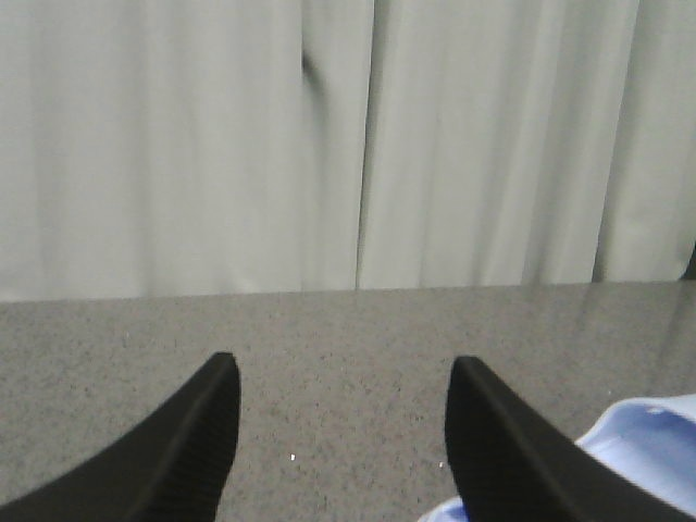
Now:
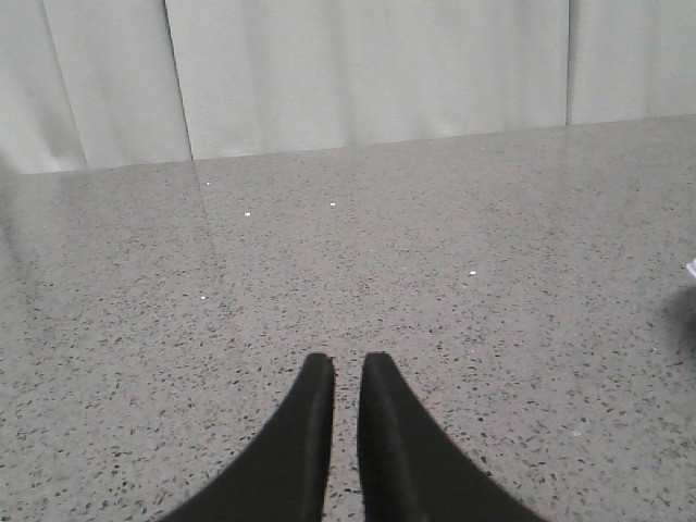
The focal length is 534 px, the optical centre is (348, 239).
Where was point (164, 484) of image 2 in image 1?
out of view
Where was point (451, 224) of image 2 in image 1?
hidden
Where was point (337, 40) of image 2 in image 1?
[142, 194]
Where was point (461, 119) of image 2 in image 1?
[263, 275]
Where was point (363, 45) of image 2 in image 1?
[170, 199]
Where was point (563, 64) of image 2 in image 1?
[354, 237]
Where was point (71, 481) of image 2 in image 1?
out of view
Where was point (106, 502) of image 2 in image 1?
out of view
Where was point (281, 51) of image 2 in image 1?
[76, 201]
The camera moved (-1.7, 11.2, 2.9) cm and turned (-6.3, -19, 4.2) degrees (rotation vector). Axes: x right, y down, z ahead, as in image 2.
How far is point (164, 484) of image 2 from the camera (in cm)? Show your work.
In image 1: out of view, so can't triangulate
Depth ≈ 20.1 cm
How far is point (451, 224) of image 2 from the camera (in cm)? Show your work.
In image 1: hidden, so can't triangulate
Depth ≈ 39.6 cm
